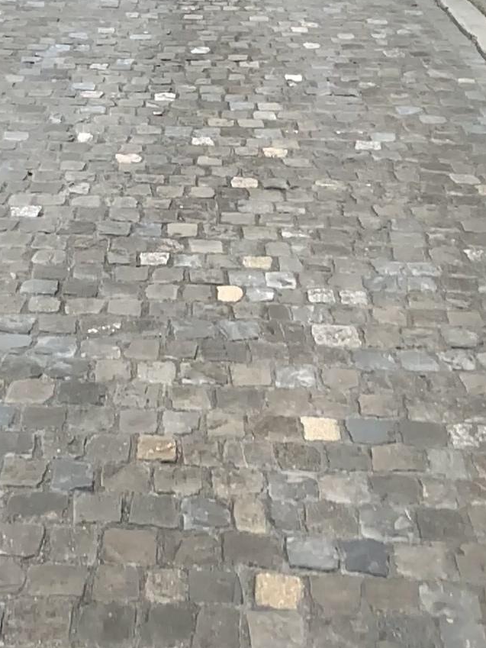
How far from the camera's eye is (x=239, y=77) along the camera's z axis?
4.89 m

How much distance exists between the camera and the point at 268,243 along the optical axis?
3468 millimetres

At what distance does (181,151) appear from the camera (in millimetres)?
4074

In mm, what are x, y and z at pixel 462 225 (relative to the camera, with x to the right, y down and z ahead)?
(649, -292, 3665)

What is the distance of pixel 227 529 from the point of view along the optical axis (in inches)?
90.8

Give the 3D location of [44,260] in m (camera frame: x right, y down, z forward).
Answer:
(-0.53, -0.17, 3.28)

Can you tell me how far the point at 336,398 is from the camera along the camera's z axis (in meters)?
2.74

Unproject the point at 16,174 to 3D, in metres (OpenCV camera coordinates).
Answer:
(-0.72, -0.47, 3.81)

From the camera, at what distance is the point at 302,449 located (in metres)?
2.56

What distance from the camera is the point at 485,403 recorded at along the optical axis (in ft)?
9.04

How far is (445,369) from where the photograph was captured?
2.88m

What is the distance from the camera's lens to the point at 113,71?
4.85 metres
